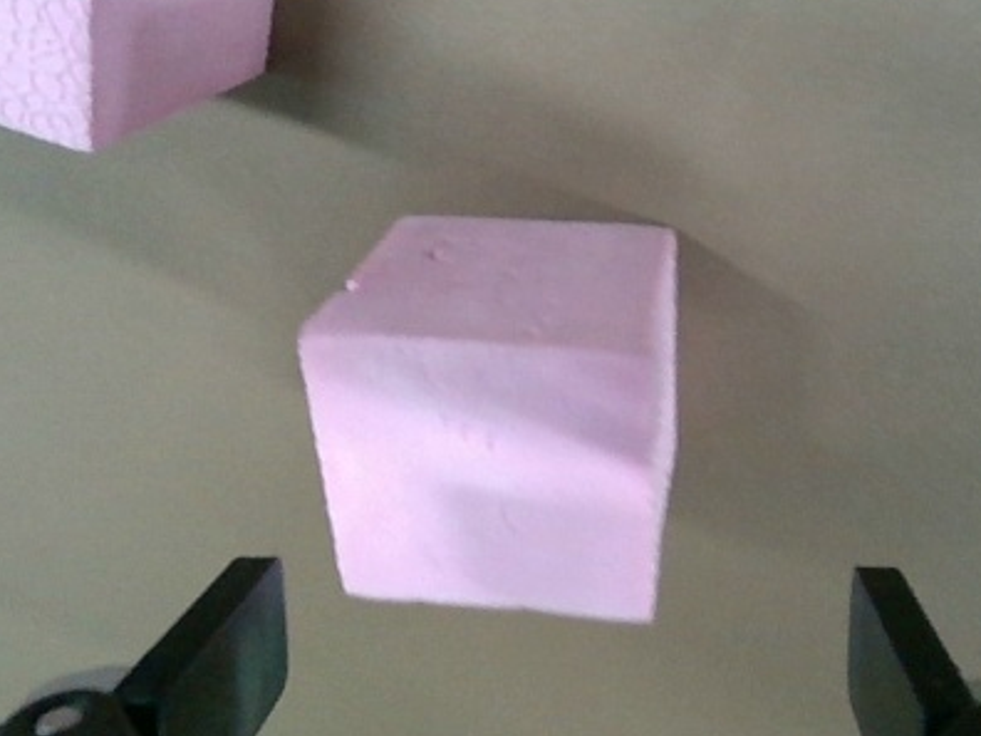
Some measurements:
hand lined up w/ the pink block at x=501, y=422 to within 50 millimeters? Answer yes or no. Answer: Yes.
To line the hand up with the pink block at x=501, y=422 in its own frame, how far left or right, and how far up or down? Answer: It's 12 millimeters left and 31 millimeters up.
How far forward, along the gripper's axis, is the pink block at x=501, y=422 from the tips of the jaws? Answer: Looks like 9 millimeters.
